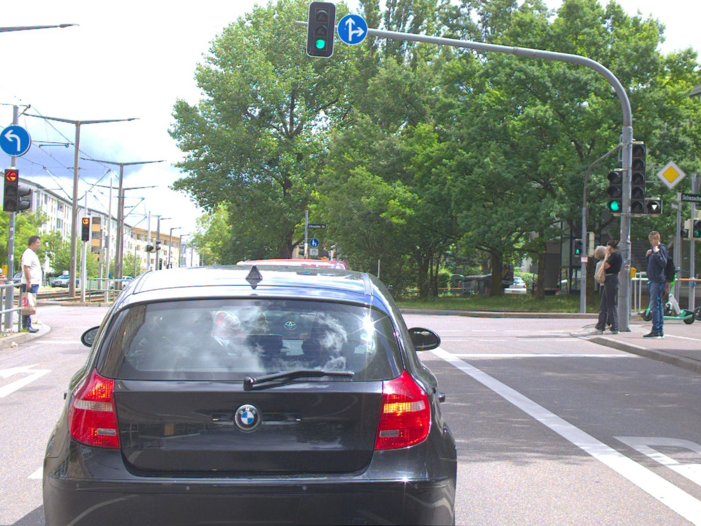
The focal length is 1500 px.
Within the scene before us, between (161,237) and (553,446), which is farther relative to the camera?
(161,237)

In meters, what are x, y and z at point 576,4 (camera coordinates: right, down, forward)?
(10.76, -12.24, 71.59)

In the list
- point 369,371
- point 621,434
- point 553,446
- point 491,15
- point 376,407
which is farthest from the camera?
point 491,15

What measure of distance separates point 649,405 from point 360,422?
10.4m

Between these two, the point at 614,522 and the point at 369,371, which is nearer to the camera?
the point at 369,371

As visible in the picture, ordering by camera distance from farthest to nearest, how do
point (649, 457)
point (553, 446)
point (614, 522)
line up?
point (553, 446) > point (649, 457) > point (614, 522)

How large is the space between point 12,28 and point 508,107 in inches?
786

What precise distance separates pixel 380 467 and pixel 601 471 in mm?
5338

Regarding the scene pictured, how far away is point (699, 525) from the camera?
28.1ft

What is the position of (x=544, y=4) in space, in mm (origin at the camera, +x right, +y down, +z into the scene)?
(8865, -11731, 68606)

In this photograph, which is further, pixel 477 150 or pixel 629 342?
pixel 477 150

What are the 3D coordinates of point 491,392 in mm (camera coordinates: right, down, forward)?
(1569, 1430, 16741)

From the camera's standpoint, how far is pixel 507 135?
5791 cm

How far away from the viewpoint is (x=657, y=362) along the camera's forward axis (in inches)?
861

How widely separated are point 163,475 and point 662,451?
23.3 ft

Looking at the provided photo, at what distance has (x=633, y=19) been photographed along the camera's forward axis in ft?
195

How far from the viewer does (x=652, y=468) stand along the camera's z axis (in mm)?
10831

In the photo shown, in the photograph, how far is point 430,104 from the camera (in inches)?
2769

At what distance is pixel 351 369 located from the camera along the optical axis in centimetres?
622

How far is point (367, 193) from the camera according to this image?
2958 inches

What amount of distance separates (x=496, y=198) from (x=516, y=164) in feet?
34.4

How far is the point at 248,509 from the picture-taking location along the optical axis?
5.58 meters

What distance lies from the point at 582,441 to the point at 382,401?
7089 millimetres
